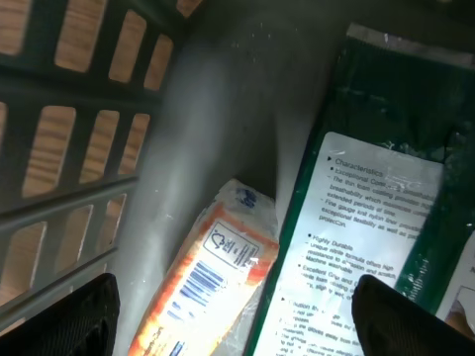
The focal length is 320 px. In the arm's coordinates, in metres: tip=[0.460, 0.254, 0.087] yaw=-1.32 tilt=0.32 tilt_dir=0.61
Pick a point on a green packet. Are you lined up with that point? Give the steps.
Green packet: pixel (429, 130)
Where the gripper would land: (245, 231)
Offset right in the picture: about 0.077 m
Offset up in the picture: about 0.047 m
Picture right, in the arm's axes = (cos(yaw), sin(yaw)) = (cos(-1.32), sin(-1.32)) = (0.248, -0.969)
Picture up, in the arm's axes = (-sin(yaw), cos(yaw)) = (0.969, 0.248)
Move = offset right * picture right + offset up * picture up = 0.077 * (0.248, -0.969) + 0.047 * (0.969, 0.248) = (0.065, -0.063) m
New position = tip + move = (0.460, 0.254) + (0.065, -0.063) = (0.525, 0.191) m
Distance to move = sqrt(0.065^2 + (-0.063)^2) = 0.091 m
Lined up (within 0.02 m)? 0.091 >= 0.02, so no
